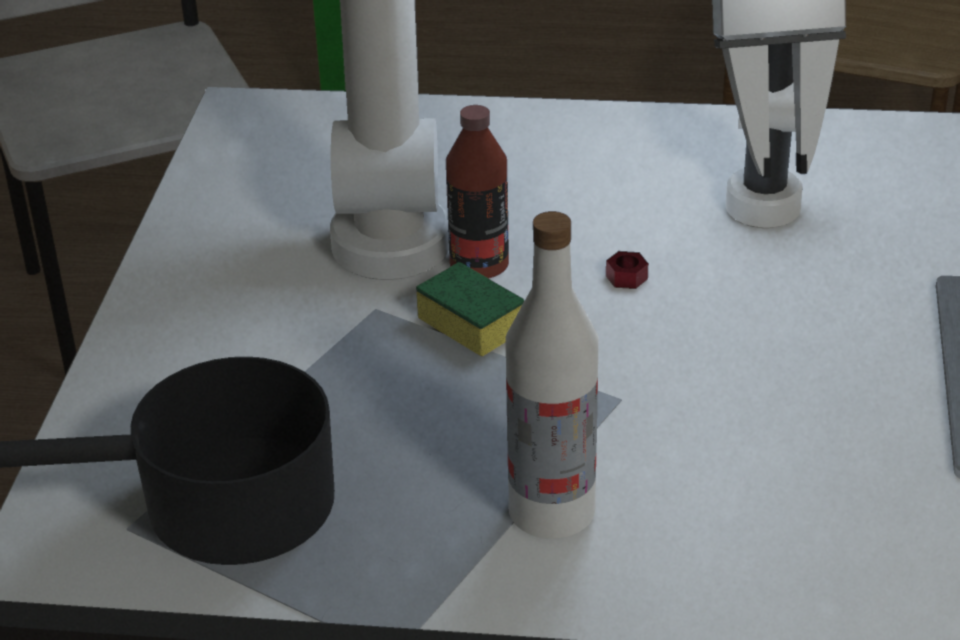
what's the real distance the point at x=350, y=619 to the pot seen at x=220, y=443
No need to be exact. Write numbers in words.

Twenty-six centimetres

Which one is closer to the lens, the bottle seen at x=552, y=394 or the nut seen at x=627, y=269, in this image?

The bottle

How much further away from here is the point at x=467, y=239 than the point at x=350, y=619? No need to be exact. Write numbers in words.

Thirty-six centimetres

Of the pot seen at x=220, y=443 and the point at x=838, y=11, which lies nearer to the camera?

The point at x=838, y=11

